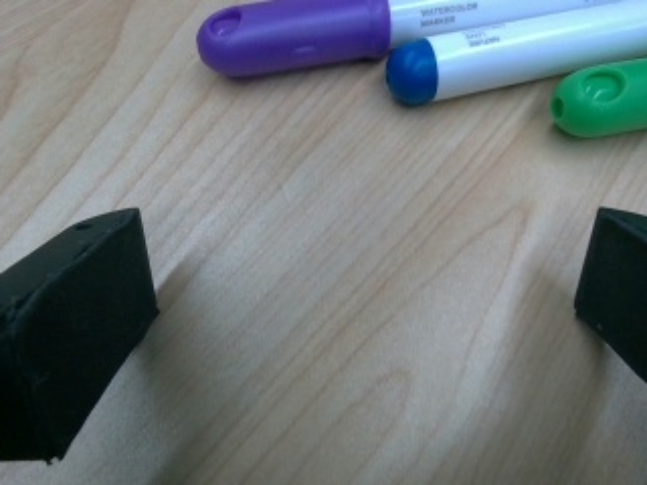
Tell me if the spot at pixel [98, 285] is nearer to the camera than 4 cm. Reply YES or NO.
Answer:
NO
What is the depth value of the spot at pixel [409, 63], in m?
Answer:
Roughly 0.102 m from the viewpoint.
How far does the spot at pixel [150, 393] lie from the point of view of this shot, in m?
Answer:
It's 0.090 m away.
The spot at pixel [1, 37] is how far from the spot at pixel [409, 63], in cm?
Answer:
11.4 cm or so.
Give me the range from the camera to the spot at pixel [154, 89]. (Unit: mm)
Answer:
The depth is 118 mm.
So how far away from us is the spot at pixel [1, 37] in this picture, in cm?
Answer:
Roughly 12.5 cm.
